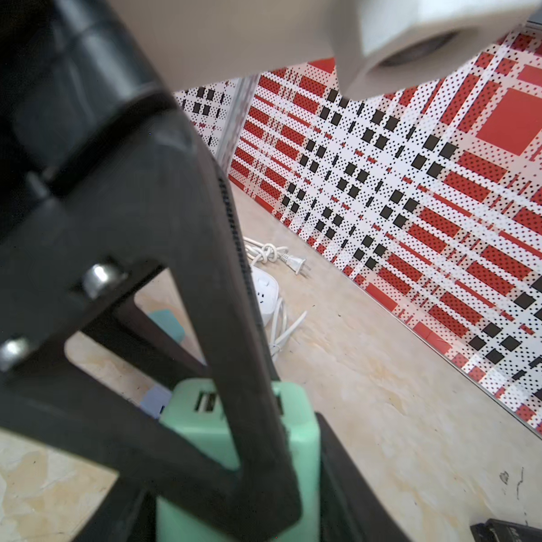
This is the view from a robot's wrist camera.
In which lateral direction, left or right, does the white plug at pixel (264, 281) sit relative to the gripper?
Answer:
The answer is right.
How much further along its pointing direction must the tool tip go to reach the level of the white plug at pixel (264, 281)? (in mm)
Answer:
328 millimeters or so.
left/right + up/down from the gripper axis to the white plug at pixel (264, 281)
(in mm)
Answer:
The gripper should go 53 millimeters right and 135 millimeters down.
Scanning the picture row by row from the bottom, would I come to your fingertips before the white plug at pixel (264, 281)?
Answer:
Yes.
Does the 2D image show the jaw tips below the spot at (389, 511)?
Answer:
No.
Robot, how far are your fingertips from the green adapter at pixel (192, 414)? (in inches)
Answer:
About 1.0 inches straight-line.
